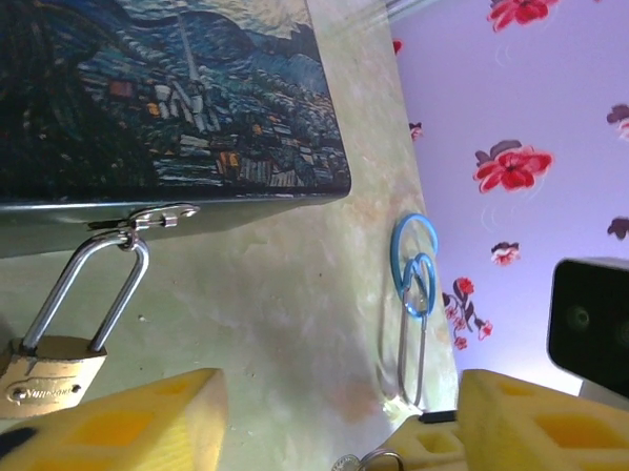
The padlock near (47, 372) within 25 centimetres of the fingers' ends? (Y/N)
Y
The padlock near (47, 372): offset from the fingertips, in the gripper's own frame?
left by 9.7 centimetres, down by 3.3 centimetres, forward by 2.5 centimetres
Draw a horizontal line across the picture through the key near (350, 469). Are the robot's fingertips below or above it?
above
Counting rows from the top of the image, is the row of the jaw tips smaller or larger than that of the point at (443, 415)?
smaller
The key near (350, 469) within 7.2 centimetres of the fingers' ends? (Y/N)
Y
